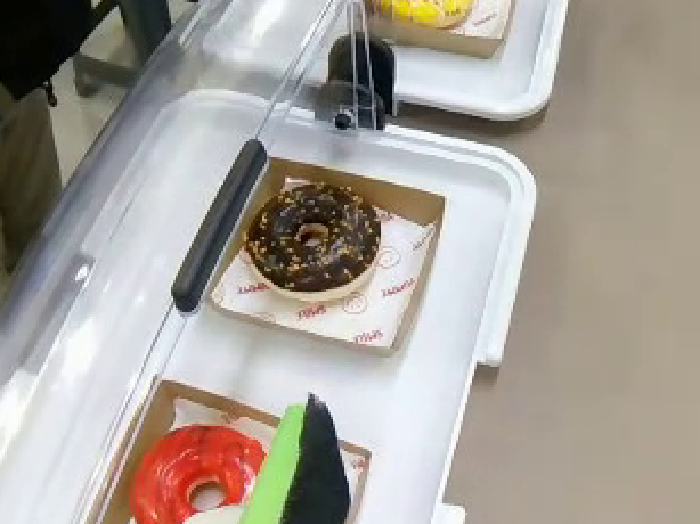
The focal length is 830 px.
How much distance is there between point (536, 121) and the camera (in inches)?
26.37

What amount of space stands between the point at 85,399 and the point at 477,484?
0.246 metres

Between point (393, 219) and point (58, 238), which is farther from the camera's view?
point (393, 219)

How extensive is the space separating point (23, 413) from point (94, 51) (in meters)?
1.818

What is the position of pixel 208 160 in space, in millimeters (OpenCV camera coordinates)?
(-77, -53, 438)

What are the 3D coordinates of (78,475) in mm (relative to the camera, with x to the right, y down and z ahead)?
(-134, 105, 383)

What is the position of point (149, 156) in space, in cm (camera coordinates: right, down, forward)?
(-11.1, -5.5, 44.2)

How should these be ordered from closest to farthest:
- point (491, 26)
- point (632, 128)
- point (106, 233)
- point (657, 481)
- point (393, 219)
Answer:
1. point (106, 233)
2. point (657, 481)
3. point (393, 219)
4. point (632, 128)
5. point (491, 26)

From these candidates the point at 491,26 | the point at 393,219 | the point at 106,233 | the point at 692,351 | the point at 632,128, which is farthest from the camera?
the point at 491,26

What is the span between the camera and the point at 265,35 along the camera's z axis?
1.542 ft

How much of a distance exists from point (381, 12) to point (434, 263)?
263 millimetres

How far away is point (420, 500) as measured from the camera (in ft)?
1.625

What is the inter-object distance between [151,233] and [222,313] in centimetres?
14.3

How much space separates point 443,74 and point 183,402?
0.361m

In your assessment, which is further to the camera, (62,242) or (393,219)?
(393,219)

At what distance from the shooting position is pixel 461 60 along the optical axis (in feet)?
2.320

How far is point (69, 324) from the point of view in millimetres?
413

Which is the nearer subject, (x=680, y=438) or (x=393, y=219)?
(x=680, y=438)

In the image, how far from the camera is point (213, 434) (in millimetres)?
492

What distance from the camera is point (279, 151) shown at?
25.54 inches

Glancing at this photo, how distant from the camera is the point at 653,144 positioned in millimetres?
654

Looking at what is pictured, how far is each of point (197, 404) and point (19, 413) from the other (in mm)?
156

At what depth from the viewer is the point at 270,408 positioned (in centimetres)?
53.1
